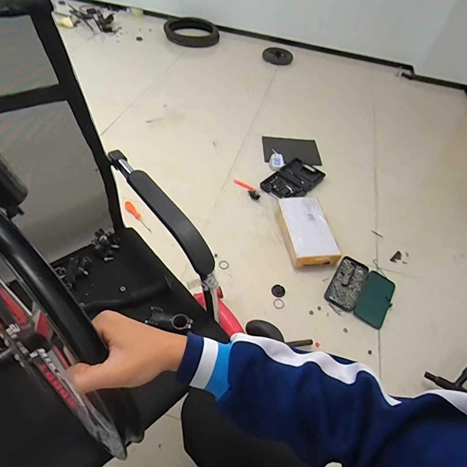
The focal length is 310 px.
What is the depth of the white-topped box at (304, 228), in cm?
143.5
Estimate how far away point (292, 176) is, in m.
1.700
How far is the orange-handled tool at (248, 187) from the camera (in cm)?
164.3
